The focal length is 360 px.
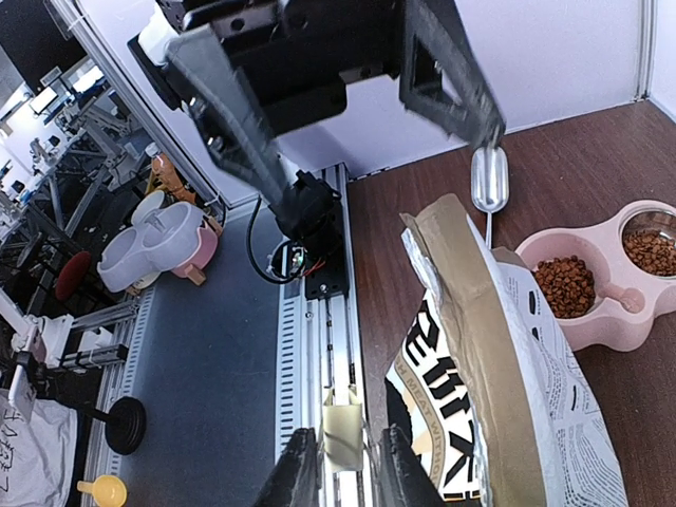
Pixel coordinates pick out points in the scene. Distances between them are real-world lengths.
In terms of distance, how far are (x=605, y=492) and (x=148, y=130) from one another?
831 mm

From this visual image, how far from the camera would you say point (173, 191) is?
753 mm

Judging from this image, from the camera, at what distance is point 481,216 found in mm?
527

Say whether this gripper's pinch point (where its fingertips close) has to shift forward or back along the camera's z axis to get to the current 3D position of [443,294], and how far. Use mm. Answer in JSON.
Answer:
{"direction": "forward", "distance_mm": 89}

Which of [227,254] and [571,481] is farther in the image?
[227,254]

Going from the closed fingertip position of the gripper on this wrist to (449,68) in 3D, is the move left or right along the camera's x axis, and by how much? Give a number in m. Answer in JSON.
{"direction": "right", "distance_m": 0.039}

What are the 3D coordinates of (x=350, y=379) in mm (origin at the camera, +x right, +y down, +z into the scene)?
(9, 168, 448)

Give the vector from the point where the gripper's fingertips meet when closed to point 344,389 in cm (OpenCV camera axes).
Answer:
(0.1, 12.4, 35.0)

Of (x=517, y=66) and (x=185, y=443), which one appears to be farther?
(x=517, y=66)

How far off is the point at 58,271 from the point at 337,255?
3.14 metres

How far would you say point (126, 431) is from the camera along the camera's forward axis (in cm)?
49.4

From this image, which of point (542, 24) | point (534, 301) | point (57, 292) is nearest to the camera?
point (534, 301)

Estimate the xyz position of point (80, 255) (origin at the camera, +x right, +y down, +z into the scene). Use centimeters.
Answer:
(-153.0, 2.5, 170.7)

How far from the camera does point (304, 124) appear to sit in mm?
167

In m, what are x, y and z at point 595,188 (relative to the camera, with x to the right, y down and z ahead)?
(0.402, -0.099, 0.469)

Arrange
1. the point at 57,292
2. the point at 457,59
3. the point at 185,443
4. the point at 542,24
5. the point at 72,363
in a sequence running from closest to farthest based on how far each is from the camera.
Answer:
the point at 457,59, the point at 185,443, the point at 542,24, the point at 72,363, the point at 57,292

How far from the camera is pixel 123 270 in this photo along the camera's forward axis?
0.65 meters

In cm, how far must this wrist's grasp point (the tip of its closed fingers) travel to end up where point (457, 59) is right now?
13.3

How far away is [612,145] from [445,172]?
32.8cm

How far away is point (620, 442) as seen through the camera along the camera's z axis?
0.27 m

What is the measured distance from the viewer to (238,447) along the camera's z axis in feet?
1.43

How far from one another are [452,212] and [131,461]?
639 mm

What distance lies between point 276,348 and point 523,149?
0.54 metres

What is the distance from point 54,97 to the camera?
288.5 cm

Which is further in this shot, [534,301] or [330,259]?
[330,259]

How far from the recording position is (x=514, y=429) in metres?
0.12

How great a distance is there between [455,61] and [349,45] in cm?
5.9
